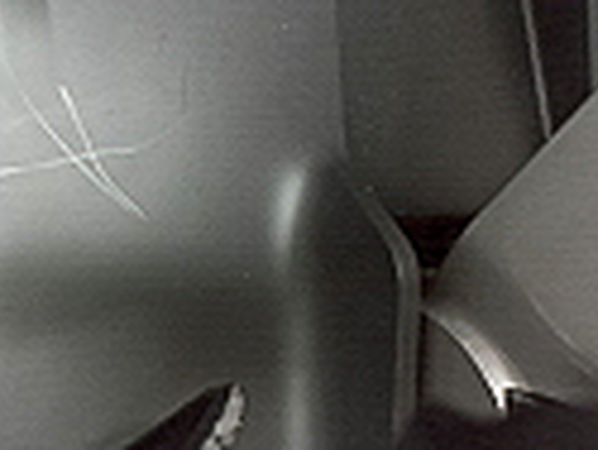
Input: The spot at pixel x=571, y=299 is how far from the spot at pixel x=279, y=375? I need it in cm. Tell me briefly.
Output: About 11.5 cm, straight-line.
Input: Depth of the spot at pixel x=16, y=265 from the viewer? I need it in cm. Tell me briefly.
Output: Estimated at 14.8 cm.
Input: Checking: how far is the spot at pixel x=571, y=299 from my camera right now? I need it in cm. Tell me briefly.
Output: It's about 13.6 cm away.
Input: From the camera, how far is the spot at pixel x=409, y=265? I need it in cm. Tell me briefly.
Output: About 16.8 cm.
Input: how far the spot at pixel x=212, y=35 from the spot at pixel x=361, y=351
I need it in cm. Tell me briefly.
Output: Roughly 14.6 cm.
